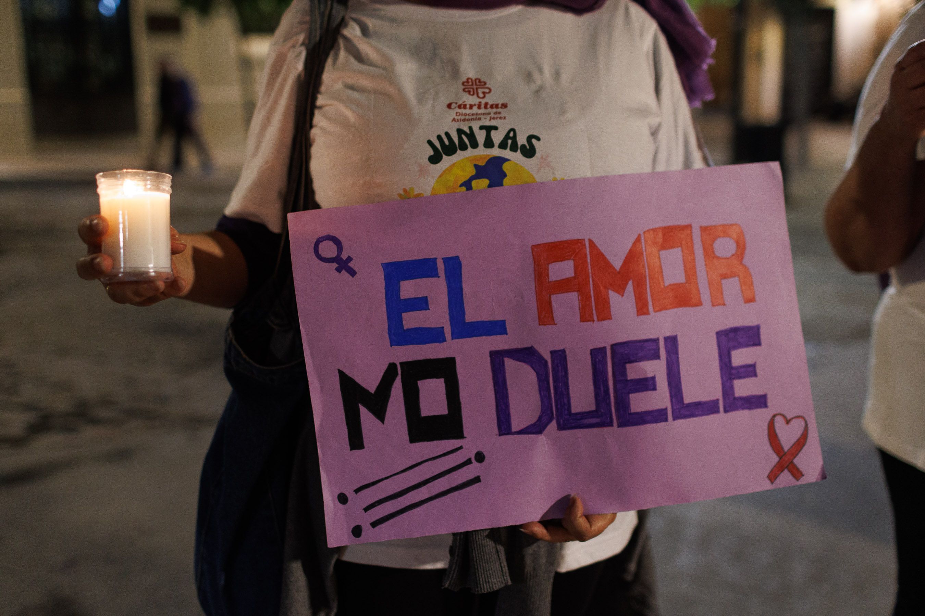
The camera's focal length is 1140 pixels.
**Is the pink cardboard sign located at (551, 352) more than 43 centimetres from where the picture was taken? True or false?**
True

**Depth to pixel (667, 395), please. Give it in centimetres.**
108.1

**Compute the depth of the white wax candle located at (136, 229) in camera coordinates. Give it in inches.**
38.1

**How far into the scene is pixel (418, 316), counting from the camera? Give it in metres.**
1.060

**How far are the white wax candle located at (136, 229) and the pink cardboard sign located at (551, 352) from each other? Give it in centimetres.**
38.9

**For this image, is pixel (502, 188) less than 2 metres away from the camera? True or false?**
True

